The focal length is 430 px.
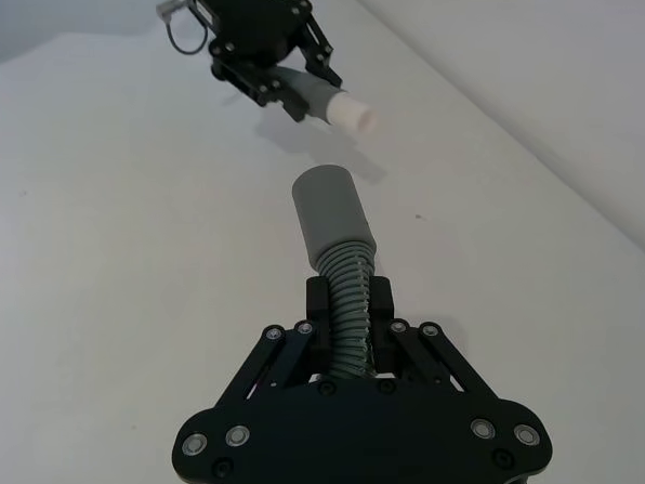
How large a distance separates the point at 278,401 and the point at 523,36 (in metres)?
0.443

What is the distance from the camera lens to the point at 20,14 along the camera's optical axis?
536 millimetres

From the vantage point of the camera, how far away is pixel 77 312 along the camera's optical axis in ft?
0.928

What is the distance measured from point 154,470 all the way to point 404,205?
267 mm

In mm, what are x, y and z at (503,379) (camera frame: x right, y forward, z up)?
(116, 270, -88)

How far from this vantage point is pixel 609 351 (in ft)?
0.930

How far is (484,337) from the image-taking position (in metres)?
0.291

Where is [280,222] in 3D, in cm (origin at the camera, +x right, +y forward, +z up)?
(-3.3, 34.0, 1.6)

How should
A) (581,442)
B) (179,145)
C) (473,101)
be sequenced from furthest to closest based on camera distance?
(473,101), (179,145), (581,442)

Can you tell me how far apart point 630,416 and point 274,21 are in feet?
1.136

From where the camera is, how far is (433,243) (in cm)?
34.8

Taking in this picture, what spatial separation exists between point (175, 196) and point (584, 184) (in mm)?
376

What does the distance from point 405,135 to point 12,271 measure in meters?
0.355

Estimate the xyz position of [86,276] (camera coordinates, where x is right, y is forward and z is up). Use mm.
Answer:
(-167, 302, -24)

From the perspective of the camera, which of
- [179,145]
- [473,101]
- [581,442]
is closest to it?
[581,442]

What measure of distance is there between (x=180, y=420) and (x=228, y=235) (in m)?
0.138

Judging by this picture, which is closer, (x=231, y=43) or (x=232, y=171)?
(x=231, y=43)

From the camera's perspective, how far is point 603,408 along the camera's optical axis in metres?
0.256

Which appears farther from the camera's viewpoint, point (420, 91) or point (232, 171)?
point (420, 91)

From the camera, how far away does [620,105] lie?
1.129ft

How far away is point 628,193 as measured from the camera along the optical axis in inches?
14.22

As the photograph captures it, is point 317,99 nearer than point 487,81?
Yes

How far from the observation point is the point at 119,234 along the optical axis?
0.327 metres
